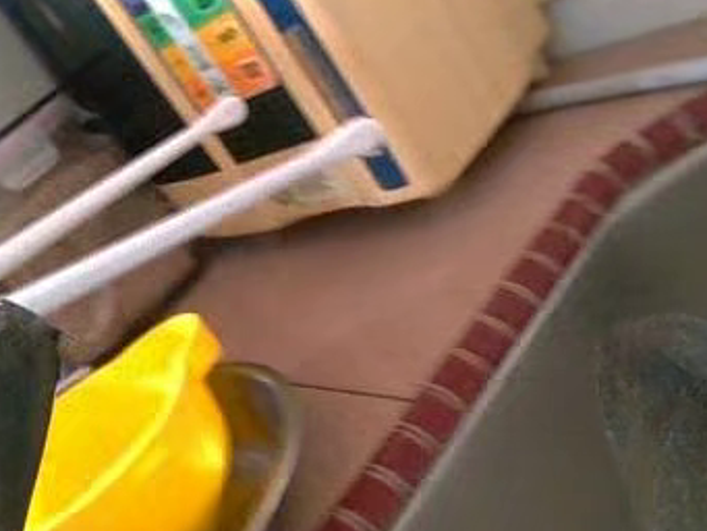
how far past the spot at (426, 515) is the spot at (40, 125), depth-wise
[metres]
0.193 m

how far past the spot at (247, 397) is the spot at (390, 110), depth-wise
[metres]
0.061 m

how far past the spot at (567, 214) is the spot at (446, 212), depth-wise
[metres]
0.059 m

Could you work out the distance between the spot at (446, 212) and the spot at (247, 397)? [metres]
0.157 m

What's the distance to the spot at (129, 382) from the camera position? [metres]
0.334 m

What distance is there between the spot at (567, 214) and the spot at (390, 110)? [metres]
0.088 m

